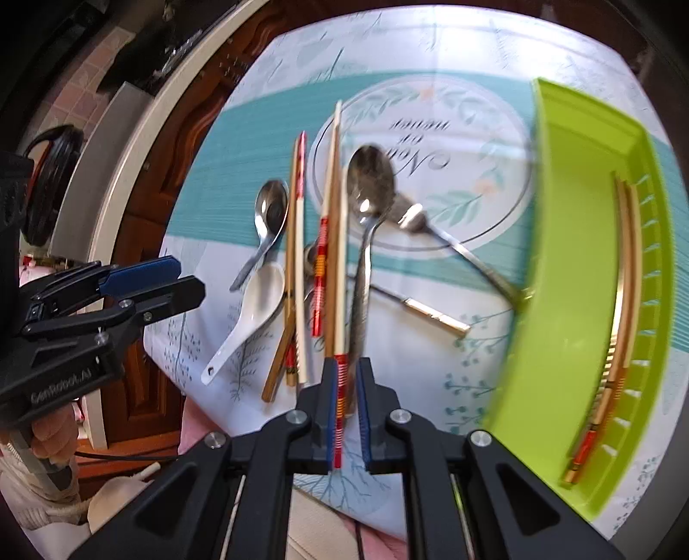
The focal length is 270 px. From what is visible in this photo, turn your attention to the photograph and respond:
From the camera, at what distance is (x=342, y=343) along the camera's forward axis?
0.591 feet

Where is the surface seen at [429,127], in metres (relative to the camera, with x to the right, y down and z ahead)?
(0.072, -0.146, 0.185)

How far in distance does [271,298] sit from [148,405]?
1.581ft

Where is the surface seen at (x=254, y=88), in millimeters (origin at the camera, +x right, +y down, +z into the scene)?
(-145, -330, 303)

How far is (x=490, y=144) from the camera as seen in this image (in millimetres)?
163

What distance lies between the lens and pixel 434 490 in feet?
0.160

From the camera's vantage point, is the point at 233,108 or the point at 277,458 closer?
the point at 277,458

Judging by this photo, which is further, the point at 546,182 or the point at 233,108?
the point at 233,108

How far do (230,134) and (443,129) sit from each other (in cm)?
28.8

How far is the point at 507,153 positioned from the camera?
0.157m

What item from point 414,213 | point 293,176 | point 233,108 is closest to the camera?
point 414,213

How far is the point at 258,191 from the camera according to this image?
25.0 centimetres

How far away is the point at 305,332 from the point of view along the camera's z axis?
0.203m

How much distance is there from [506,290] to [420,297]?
0.059 m

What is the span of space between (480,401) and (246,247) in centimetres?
24.1

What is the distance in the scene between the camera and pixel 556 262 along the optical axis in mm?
134

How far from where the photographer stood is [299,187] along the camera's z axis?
0.217m

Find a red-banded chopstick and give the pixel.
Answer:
(340, 379)
